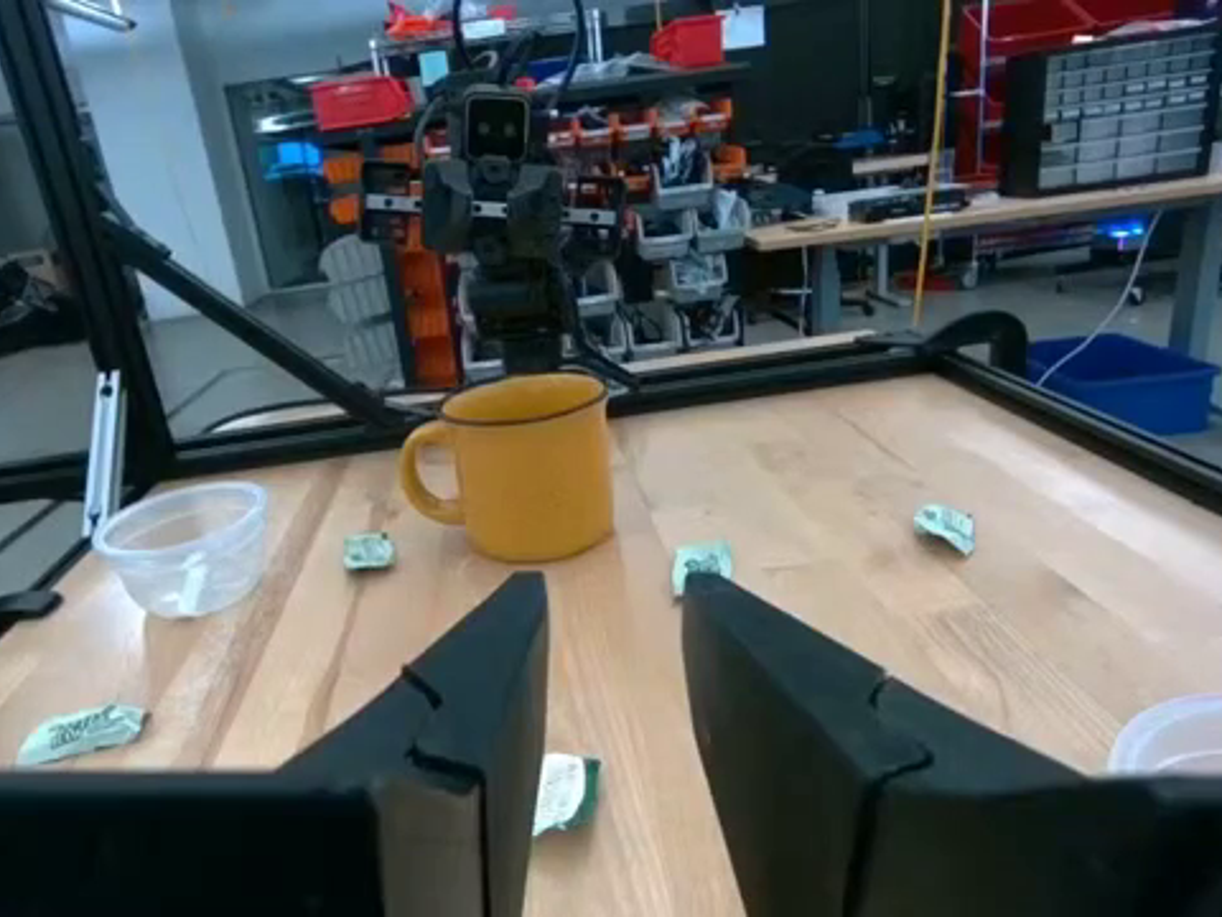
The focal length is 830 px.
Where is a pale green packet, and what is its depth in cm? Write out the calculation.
Location: (105, 727)
Opposite edges: (20, 747), (146, 717)
Span in pixels = sqrt((146 - 20)^2 + (747 - 717)^2) = 130 px
Real span: about 5.9 cm
Depth = focal length * real span / span in pixels = 830 * 5.9 / 130 = 37.7 cm
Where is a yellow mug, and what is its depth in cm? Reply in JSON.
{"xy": [518, 429], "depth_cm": 47.5}
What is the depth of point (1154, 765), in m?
0.240
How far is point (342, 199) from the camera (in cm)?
257.7
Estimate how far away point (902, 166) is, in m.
3.300
